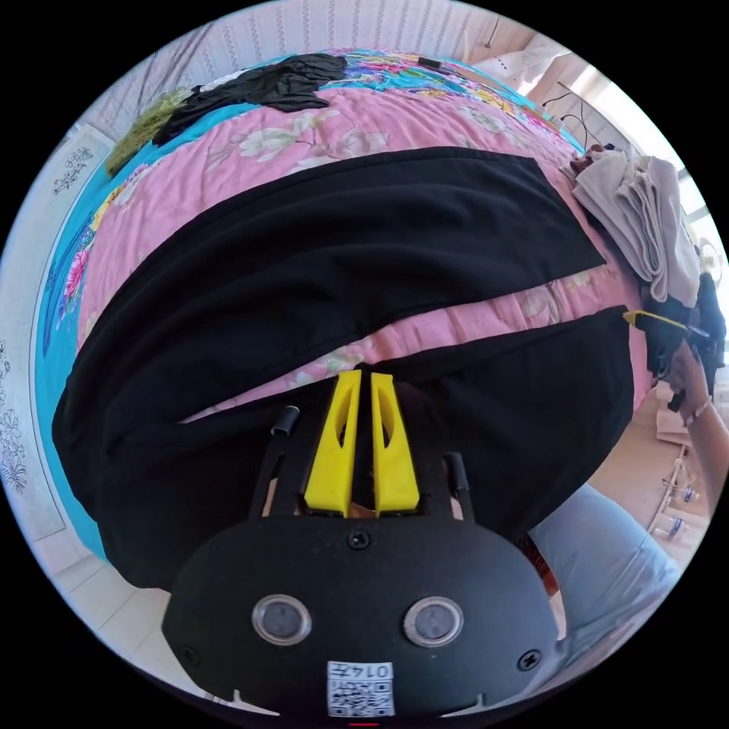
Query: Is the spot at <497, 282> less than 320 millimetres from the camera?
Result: yes
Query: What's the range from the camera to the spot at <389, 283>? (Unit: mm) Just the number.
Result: 186
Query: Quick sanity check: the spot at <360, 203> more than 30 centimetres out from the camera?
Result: no
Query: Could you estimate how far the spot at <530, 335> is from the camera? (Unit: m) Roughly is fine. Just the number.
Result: 0.21
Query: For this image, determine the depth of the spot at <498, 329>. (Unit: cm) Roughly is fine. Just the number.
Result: 20
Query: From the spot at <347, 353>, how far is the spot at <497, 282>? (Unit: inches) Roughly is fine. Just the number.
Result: 7
